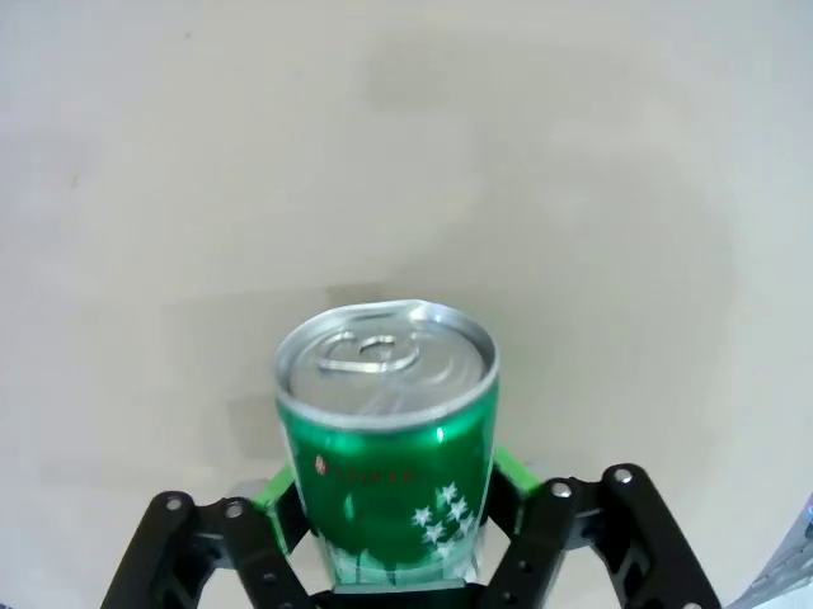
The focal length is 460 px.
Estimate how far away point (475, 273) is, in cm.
13.7
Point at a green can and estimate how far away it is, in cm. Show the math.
Position in the image: (388, 383)
Edge pixels: (287, 442), (492, 442)
Size in the image = 492 - 287 = 205 px
Physical size ≈ 4.5 cm
Distance from the camera = focal length * physical size / size in the image = 460 * 4.5 / 205 = 10.1 cm
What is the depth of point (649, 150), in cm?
12.4
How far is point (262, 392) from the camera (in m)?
0.150
